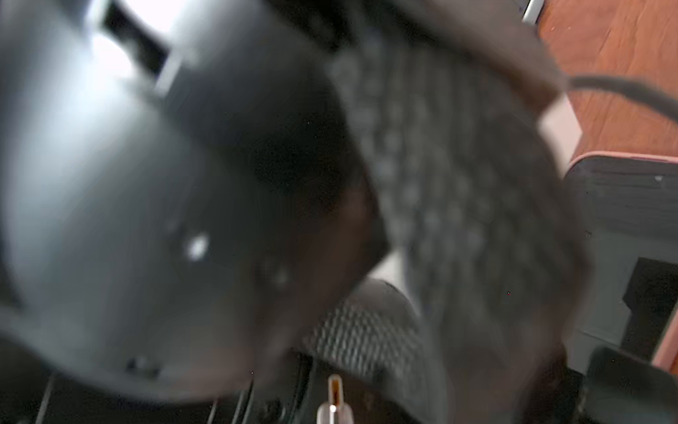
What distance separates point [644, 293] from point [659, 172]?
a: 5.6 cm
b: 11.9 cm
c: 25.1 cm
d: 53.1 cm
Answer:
a
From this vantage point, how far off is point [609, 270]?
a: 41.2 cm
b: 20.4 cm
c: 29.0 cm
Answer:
b
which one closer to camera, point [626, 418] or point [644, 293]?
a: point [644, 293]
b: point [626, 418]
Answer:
b
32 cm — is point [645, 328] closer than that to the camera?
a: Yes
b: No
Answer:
a
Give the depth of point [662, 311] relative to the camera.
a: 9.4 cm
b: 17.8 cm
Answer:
b
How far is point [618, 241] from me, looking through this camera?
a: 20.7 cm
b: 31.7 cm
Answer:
a
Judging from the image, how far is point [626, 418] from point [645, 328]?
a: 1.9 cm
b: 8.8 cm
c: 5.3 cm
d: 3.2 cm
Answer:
b
